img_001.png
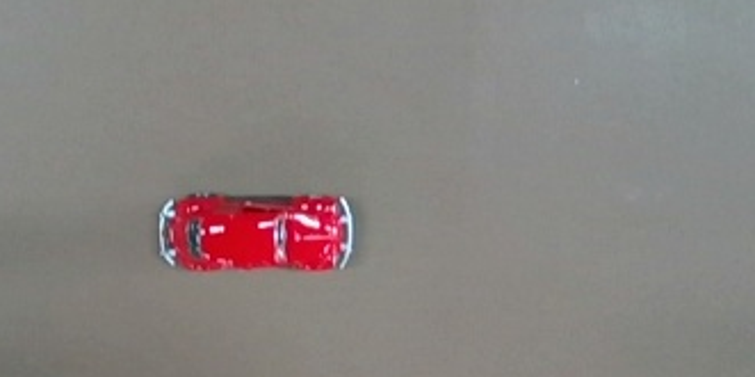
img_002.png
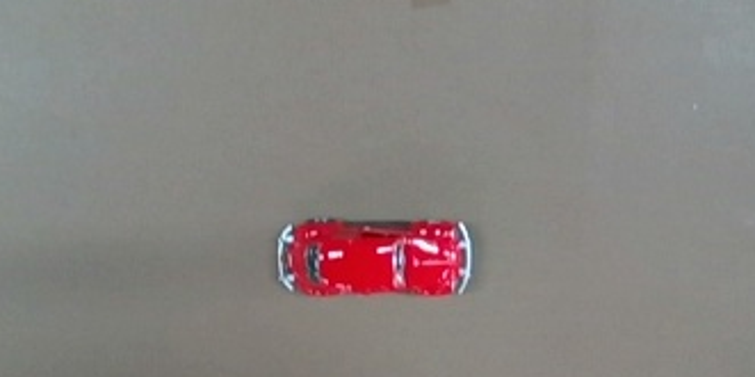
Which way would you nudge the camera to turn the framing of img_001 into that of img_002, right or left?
left
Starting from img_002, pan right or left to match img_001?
right
